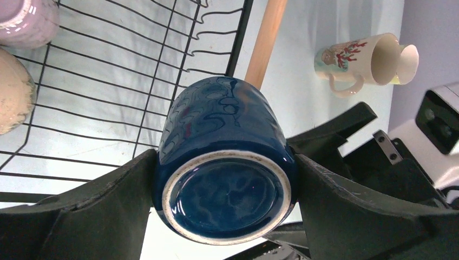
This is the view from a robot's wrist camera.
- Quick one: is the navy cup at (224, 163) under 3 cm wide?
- No.
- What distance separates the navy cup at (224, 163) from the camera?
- 11.3 cm.
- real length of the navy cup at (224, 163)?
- 10.9 cm.
